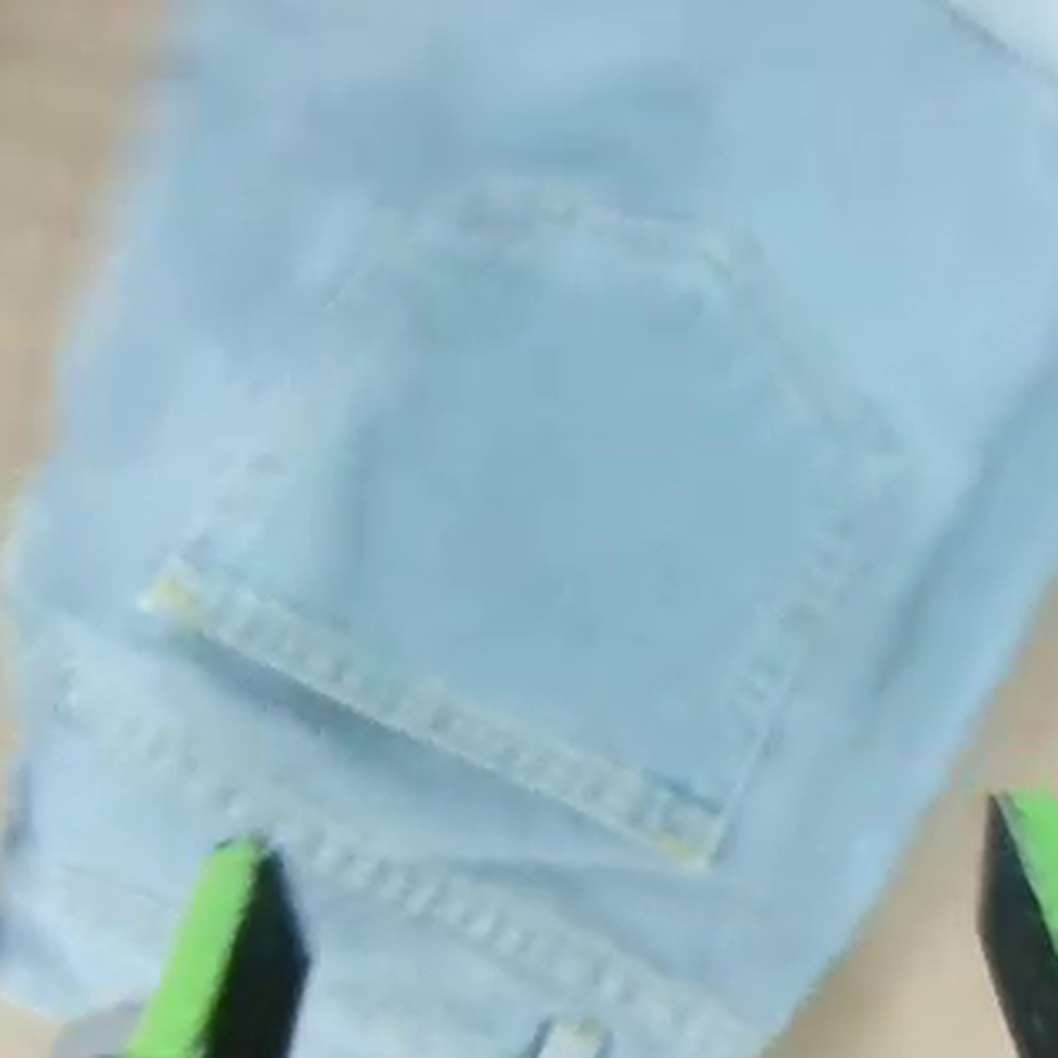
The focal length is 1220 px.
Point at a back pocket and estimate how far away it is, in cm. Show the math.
Pixel: (555, 508)
Endpoints: (420, 743), (706, 230)
Apparent span = √((706 − 420)² + (743 − 230)²) = 587 px
Physical span ≈ 12.2 cm
Distance = focal length × physical span / apparent span = 1220 × 12.2 / 587 = 25.4 cm
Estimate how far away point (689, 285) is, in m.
0.251
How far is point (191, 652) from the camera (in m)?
0.234
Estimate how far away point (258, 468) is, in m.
0.235
